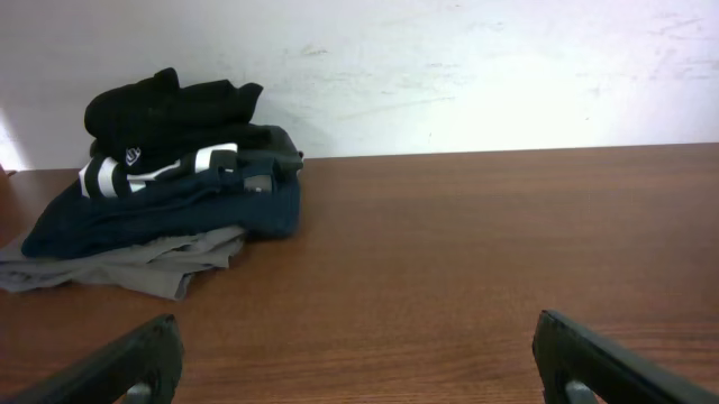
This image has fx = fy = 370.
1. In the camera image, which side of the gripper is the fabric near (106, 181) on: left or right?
Left.
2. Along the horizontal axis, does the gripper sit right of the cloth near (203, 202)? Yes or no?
Yes.
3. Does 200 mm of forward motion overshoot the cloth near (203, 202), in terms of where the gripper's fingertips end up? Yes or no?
No.
